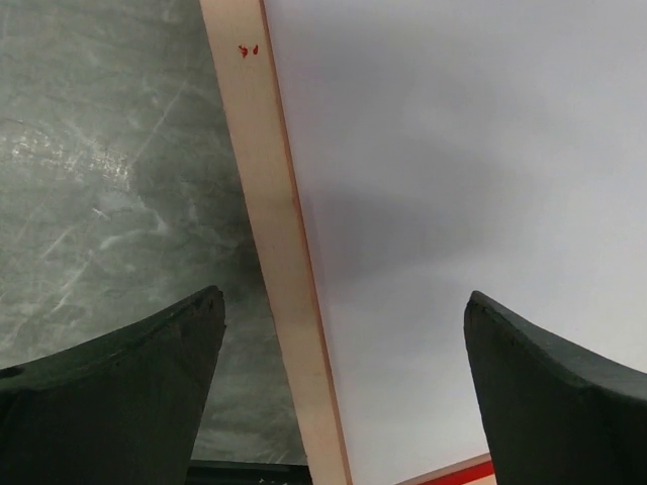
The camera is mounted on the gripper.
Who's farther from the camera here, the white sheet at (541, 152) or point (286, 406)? Point (286, 406).
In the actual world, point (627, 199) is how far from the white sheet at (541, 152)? 2.4 inches.
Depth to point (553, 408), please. 3.0 inches.
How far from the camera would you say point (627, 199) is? 7.6 inches.
